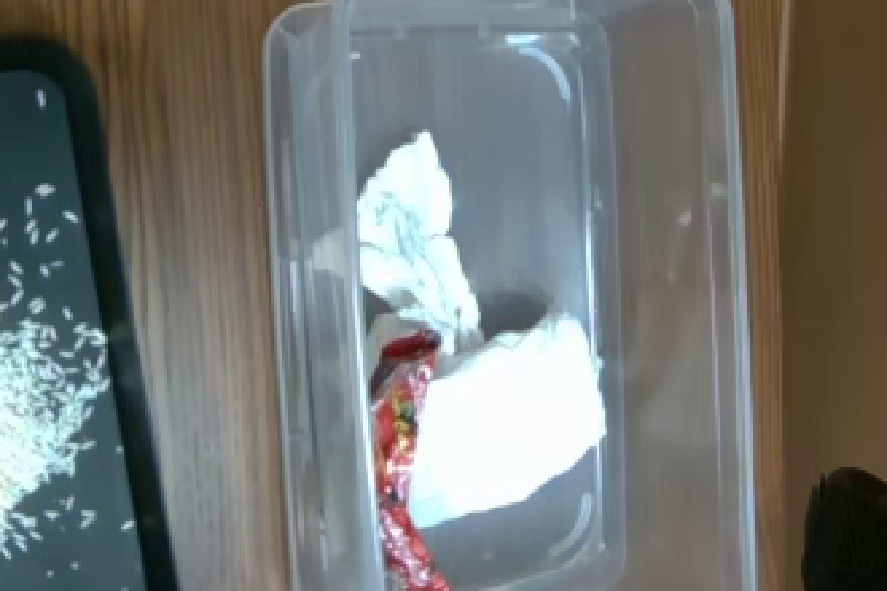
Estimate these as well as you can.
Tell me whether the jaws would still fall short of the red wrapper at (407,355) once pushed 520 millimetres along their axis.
no
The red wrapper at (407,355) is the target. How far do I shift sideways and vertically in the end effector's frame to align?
5 millimetres to the right and 157 millimetres down
